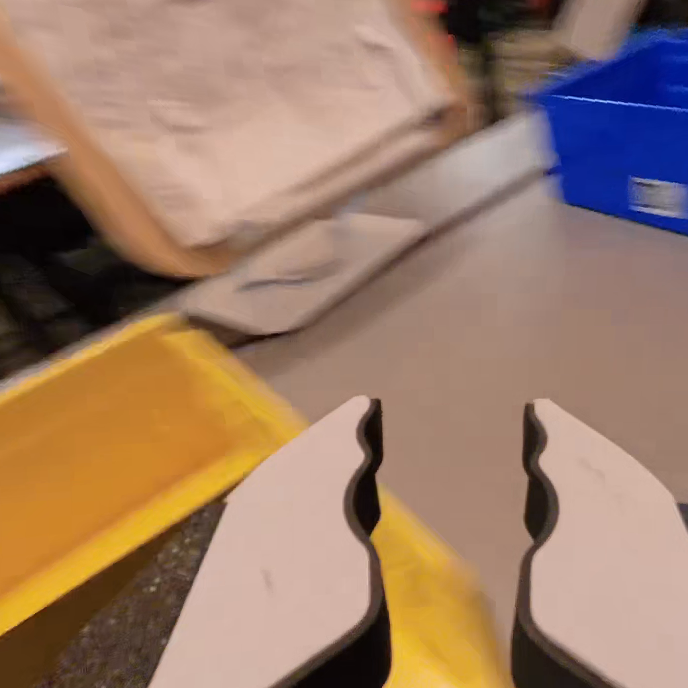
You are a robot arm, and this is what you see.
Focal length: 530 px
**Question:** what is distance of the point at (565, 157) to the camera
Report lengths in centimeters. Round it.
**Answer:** 53 centimeters, roughly.

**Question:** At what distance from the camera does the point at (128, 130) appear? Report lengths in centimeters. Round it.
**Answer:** Roughly 43 centimeters.

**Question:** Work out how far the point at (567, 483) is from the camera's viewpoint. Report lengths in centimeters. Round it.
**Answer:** The depth is 9 centimeters.

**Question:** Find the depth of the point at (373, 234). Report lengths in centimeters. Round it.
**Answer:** Estimated at 63 centimeters.

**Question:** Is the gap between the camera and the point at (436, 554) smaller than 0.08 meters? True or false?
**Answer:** False

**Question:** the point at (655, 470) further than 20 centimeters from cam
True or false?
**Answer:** True

